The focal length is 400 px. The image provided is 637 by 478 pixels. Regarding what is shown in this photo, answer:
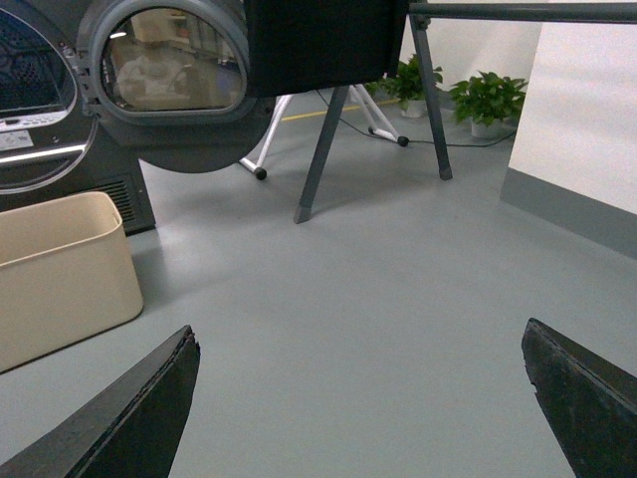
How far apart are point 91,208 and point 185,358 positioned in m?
1.035

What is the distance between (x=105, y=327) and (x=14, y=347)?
16.2 centimetres

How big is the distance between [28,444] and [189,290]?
42.4 cm

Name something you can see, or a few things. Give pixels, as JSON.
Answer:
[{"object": "hamper", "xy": [60, 274]}]

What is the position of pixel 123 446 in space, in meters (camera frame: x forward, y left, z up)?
(0.069, 0.034, -0.036)

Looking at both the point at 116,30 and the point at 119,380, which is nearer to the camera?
the point at 119,380

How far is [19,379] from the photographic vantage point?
0.769 m

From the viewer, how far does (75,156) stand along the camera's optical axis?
1044 mm

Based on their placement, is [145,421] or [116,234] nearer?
[145,421]

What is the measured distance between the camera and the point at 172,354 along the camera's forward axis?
0.284ft

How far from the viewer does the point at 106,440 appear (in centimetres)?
6.5

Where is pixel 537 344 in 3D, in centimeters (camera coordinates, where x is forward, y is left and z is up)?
(9.3, -5.2, -2.4)

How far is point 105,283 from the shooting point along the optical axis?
835mm

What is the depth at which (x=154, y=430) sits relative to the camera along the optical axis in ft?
0.258

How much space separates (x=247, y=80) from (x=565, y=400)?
103.3cm

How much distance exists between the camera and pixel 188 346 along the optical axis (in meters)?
0.095

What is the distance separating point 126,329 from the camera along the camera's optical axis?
2.897ft
